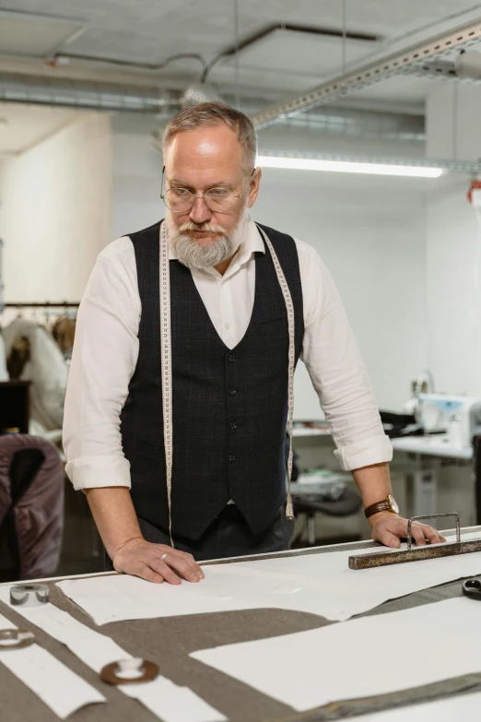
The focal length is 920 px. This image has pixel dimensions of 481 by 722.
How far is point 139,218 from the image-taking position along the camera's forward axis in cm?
652

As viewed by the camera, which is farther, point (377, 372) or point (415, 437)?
point (377, 372)

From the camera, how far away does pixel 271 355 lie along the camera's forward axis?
1917 millimetres

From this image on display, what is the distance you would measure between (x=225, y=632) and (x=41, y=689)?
0.95 ft

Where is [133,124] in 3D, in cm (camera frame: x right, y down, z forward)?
(-76, -166, 651)

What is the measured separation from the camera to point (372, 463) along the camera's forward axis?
189 centimetres

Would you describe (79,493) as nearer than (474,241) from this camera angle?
Yes

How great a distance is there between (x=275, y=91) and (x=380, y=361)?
7.31 feet

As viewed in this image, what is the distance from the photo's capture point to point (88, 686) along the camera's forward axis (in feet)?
3.30

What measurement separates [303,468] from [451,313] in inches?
69.1

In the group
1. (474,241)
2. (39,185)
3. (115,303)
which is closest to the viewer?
(115,303)

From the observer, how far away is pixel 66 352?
5.75m

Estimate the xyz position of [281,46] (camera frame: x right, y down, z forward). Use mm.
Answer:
(256, -1962, 5770)

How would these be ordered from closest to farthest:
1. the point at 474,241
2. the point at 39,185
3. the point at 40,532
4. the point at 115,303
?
the point at 115,303
the point at 40,532
the point at 474,241
the point at 39,185

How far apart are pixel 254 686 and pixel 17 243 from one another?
27.3 feet

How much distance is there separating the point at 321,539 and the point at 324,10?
3308 mm

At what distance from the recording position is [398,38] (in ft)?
18.5

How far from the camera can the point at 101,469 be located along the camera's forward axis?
5.50 feet

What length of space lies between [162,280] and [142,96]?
14.6 feet

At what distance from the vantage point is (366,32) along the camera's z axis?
5.52m

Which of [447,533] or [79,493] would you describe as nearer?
[447,533]

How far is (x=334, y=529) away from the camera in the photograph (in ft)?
20.5

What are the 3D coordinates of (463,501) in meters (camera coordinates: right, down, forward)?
(1.46, 0.92, 6.04)
